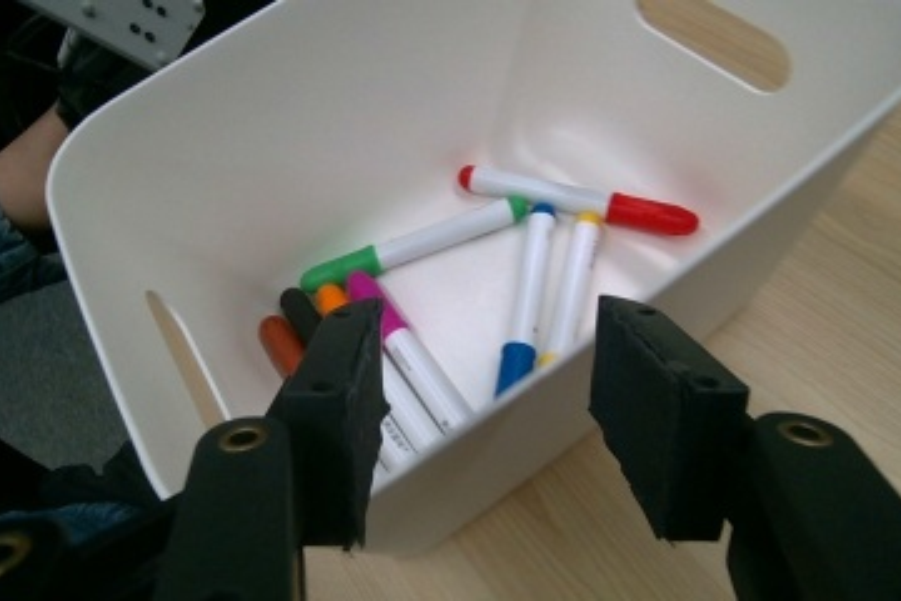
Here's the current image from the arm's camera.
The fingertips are 16 centimeters off the work surface.
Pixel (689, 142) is 5 centimeters above the work surface.
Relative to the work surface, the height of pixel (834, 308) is 0 centimeters.
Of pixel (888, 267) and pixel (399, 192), pixel (399, 192) is higher.
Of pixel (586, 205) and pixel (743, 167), pixel (586, 205) is lower.
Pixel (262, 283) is 3 centimeters above the work surface.
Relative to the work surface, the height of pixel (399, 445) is 2 centimeters.
